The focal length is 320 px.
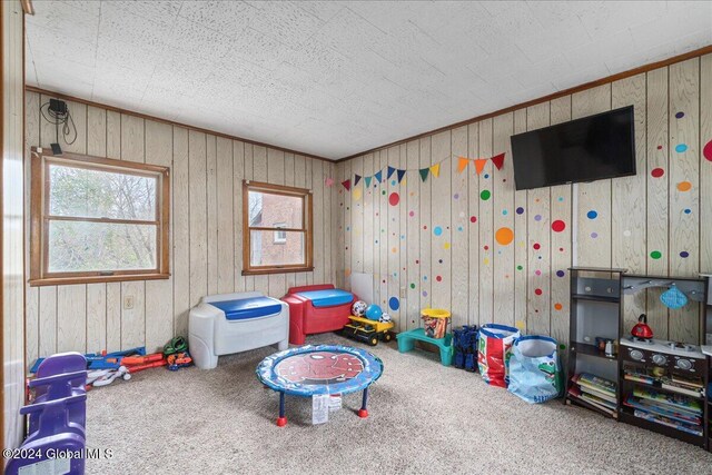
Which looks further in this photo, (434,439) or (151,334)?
(151,334)

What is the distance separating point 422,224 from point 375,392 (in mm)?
1950

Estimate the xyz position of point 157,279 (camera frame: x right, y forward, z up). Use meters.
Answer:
(-2.04, 3.31, -0.43)

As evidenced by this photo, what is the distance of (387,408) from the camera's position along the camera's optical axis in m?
2.35

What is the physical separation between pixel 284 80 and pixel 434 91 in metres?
1.25

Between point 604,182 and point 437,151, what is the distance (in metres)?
1.61

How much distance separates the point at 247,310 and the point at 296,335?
0.82 metres

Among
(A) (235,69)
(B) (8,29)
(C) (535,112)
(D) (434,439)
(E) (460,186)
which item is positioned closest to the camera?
(B) (8,29)

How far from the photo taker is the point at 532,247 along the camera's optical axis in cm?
293

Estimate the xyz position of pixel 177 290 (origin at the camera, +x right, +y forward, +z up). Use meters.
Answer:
(-1.90, 3.43, -0.57)

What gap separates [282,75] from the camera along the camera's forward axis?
246 cm

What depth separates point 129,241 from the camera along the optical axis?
10.6 feet

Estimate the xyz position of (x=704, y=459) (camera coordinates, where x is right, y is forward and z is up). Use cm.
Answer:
(195, 180, -124)

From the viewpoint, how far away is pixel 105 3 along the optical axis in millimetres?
1757

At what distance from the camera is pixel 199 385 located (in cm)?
274

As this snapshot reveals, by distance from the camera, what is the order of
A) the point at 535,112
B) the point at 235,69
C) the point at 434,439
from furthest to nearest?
the point at 535,112
the point at 235,69
the point at 434,439

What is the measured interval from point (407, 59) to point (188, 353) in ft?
11.1

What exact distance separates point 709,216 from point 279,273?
158 inches

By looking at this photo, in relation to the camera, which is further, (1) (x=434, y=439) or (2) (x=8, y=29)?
(1) (x=434, y=439)

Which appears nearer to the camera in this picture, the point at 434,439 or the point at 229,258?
the point at 434,439

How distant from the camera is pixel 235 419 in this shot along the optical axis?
7.23ft

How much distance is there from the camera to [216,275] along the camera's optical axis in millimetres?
3713

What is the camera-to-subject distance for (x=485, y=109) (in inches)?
121
